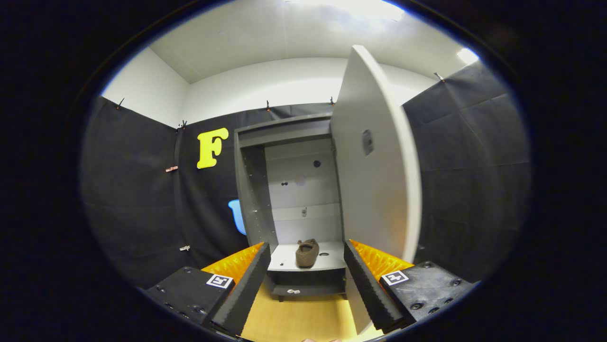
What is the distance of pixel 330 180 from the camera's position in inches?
29.49

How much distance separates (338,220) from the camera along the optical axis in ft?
2.428

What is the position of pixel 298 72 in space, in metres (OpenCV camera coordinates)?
(-0.076, -0.951, 0.965)

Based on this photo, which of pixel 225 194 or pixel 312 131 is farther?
pixel 225 194

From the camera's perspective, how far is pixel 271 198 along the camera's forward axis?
2.515 ft

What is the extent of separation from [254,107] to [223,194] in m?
0.688

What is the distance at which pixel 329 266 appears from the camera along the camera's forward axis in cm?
47.8

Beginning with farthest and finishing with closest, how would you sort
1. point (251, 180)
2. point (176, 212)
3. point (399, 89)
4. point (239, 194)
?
1. point (399, 89)
2. point (176, 212)
3. point (251, 180)
4. point (239, 194)

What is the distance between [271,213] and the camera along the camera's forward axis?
29.21 inches

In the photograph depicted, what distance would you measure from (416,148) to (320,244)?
0.896 metres

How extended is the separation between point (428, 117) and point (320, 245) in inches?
40.98

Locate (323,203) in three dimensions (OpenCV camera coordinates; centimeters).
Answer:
(7.6, 14.7, 74.9)

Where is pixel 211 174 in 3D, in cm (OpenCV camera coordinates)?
(-58.9, -2.2, 82.4)

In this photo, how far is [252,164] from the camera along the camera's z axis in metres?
0.594

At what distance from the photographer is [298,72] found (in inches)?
37.99

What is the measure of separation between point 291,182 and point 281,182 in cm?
5.3

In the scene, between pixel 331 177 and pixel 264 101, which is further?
pixel 264 101

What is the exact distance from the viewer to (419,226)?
81.4 cm

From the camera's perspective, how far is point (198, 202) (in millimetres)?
790

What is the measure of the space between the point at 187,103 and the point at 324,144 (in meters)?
1.303

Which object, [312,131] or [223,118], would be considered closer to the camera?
[312,131]

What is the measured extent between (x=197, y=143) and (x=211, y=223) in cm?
61.2

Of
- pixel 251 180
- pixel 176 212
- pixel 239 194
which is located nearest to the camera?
pixel 239 194
